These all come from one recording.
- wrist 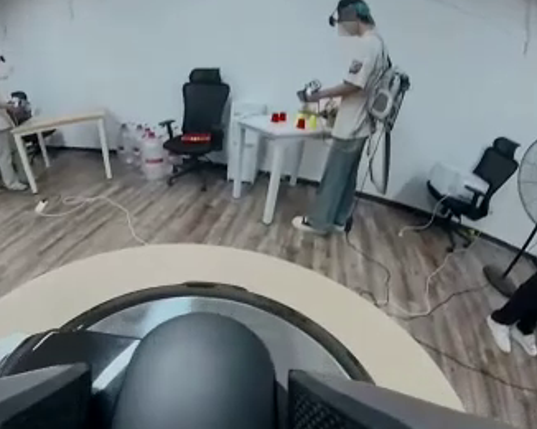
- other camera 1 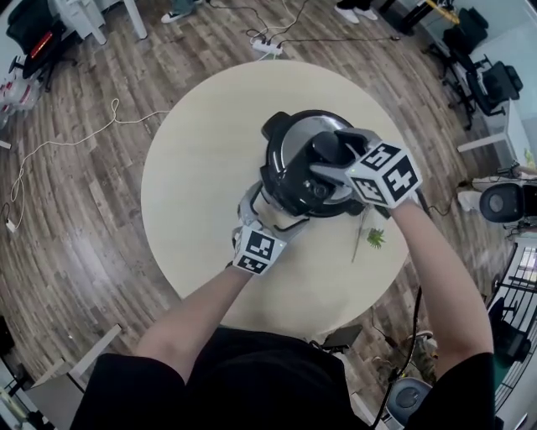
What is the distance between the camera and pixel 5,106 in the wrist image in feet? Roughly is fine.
5 ft.
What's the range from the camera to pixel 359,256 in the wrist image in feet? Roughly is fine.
7 ft.
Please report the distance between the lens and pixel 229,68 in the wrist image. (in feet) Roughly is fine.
8 ft.
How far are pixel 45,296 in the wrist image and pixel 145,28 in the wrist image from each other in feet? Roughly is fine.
11 ft.
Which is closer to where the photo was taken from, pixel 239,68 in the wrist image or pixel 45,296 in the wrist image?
Pixel 45,296 in the wrist image.
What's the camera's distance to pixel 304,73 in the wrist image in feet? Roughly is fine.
8 ft.
